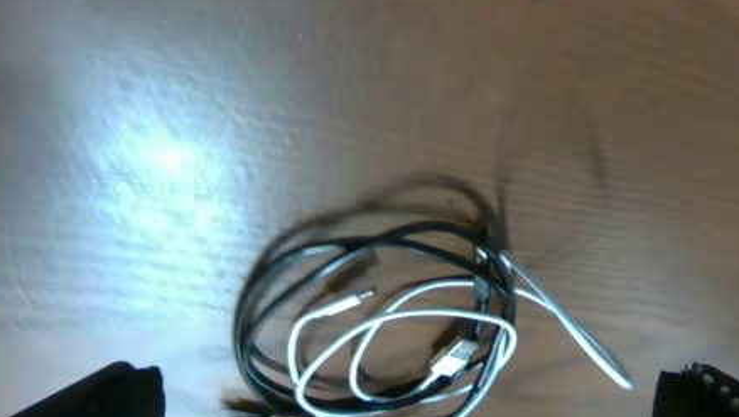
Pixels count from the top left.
### Who's closer to the camera, the point at (184, 265) or the point at (525, 384)? Answer in a sentence.
The point at (184, 265) is nearer.

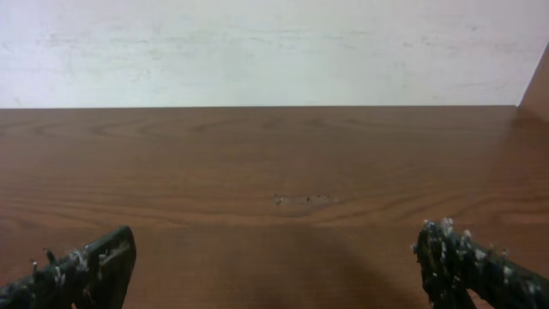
### Who's closer to the camera, the point at (301, 47) or the point at (240, 263)? Answer in a sentence.
The point at (240, 263) is nearer.

